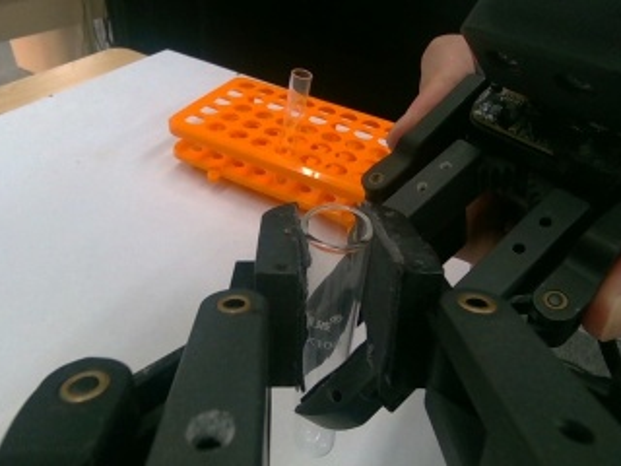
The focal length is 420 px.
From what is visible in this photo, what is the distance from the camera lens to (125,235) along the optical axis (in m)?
0.313

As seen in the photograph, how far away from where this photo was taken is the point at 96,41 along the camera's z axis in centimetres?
158.2

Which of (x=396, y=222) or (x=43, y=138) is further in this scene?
(x=43, y=138)

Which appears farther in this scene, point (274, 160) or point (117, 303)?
point (274, 160)

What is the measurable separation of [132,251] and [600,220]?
0.282 metres

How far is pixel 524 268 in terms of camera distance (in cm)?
10.7

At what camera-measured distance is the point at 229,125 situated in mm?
360

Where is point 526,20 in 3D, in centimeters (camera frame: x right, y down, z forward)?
(4.7, -4.6, 9.4)

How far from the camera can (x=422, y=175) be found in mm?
131

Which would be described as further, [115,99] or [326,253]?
[115,99]

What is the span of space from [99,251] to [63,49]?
1792mm

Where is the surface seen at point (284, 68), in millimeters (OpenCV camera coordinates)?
(-77, -470, 1197)

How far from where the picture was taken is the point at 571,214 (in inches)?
4.34

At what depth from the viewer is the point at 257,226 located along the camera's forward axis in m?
0.340

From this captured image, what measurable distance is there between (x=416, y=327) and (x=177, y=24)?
4.849 ft

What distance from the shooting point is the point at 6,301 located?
25.5 cm

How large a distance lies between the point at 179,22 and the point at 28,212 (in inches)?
47.56

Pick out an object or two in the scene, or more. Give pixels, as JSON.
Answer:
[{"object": "clear test tube", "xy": [328, 292]}]
